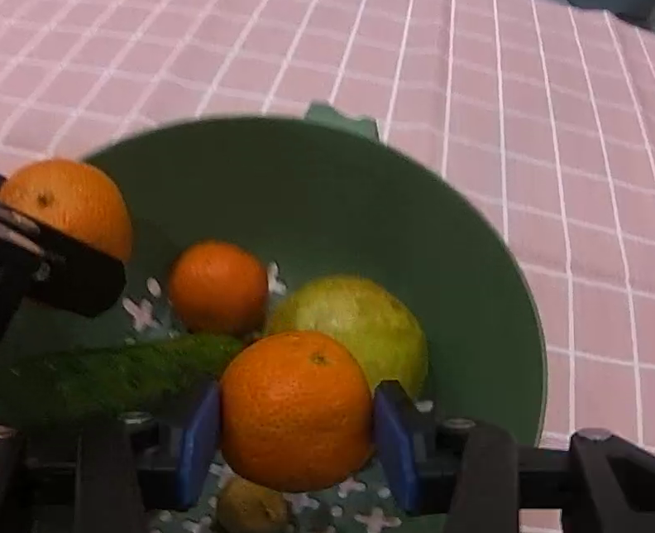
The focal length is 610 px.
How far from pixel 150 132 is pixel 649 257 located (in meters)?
0.290

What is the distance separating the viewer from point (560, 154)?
389mm

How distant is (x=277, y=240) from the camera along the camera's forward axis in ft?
0.932

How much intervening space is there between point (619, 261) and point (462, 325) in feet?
0.513

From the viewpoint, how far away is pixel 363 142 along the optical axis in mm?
250

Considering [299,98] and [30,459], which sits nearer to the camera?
[30,459]

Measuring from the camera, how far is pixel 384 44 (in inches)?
17.42

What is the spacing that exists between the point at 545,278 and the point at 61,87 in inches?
12.89

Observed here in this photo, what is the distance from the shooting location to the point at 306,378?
0.143 metres

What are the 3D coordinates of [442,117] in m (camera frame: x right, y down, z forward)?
(0.076, -0.097, 0.395)

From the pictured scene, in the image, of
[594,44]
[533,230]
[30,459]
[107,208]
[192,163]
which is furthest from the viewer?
[594,44]

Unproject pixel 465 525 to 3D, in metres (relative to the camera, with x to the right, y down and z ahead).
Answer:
(0.017, 0.031, 0.068)

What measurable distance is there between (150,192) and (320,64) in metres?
0.212

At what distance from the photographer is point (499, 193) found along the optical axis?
359 mm

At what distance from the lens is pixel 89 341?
0.250m

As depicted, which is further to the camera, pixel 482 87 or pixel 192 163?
pixel 482 87

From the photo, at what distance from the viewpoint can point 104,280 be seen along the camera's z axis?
0.526ft

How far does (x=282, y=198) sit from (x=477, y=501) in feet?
0.683

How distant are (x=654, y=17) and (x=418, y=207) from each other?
1.680 m

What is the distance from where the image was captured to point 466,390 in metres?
0.230

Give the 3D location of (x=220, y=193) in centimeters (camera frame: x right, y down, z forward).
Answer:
(-4.6, -3.2, 26.5)

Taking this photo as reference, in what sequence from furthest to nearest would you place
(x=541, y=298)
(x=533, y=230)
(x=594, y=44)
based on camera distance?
(x=594, y=44) > (x=533, y=230) > (x=541, y=298)

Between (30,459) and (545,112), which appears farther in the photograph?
(545,112)
